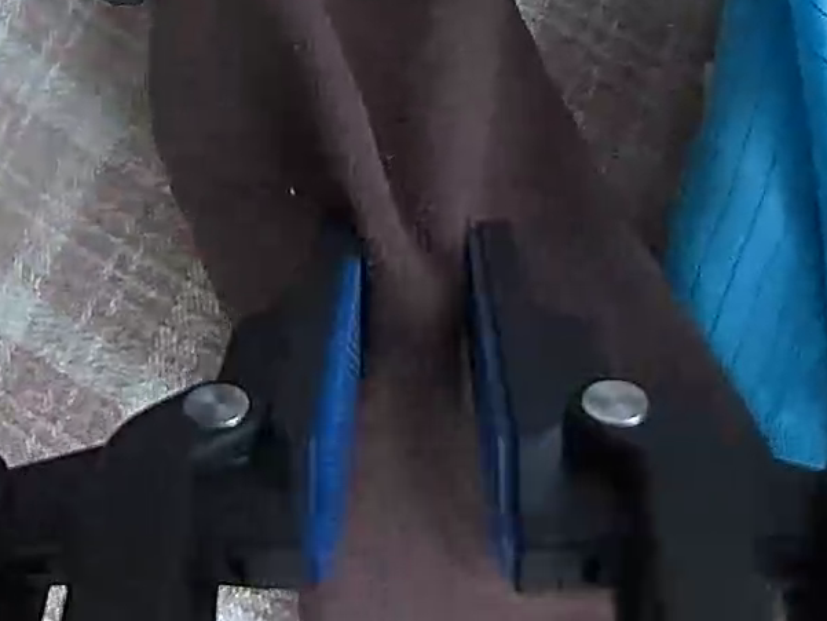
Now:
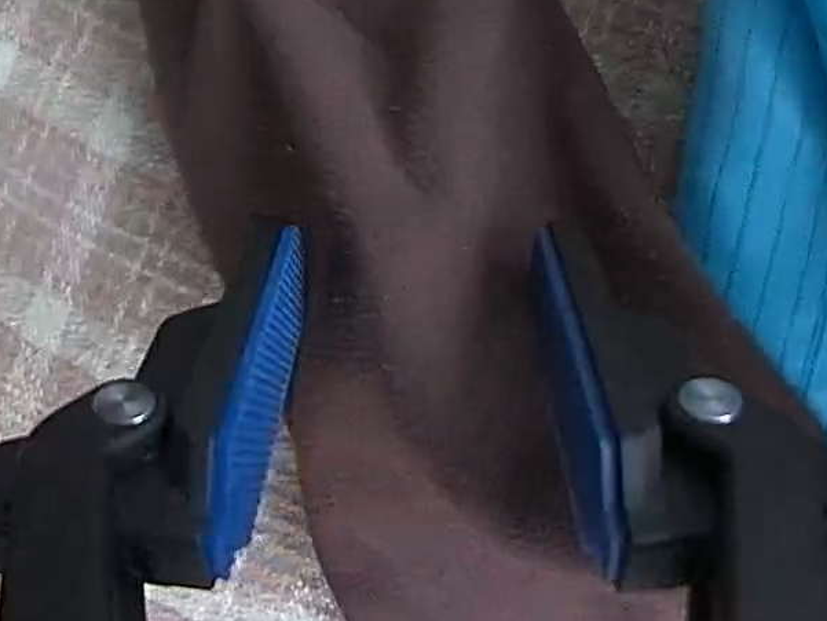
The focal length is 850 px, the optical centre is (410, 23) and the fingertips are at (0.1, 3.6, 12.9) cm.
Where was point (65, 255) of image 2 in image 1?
[37, 246]
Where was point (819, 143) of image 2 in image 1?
[798, 244]
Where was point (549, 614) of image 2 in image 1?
out of view
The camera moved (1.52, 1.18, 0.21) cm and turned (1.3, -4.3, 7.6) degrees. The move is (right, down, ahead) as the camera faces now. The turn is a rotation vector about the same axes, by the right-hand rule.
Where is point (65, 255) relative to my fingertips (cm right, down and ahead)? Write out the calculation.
Same point in image 1: (37, 246)
Lens distortion: large, but it has little effect on this depth
With the camera's turn undone = (37, 246) rotated by (-1.3, 4.3, -7.6) degrees = (141, 302)
Shift in x = 141 - 65 = 76 px
Pixels from centre = 141 - 410 = -269 px
Depth = (focal length * move right - pixels from centre * move ahead) / shift = (850 * 1.52 - (-269) * 0.21) / 76 = (1292 - (-56.49)) / 76 = 1348.49 / 76 = 17.7 cm
Right of the camera ≈ -7.9 cm
Down from the camera ≈ 5.3 cm
From the fingertips = (right, down, depth) - fingertips = (-7.9, 5.3, 17.7) - (0.1, 3.6, 12.9) = (-8.0, 1.7, 4.8) cm
Between the fingers? no
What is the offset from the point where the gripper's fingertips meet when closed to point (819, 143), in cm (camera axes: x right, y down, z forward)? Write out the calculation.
Same point in image 1: (798, 244)
Lens distortion: too large to triangulate
Depth by eye ≈ 11.5 cm
Right of the camera ≈ 6.1 cm
Down from the camera ≈ 1.8 cm
From the fingertips = (right, down, depth) - fingertips = (6.1, 1.8, 11.5) - (0.1, 3.6, 12.9) = (6.0, -1.8, -1.4) cm
Between the fingers? no
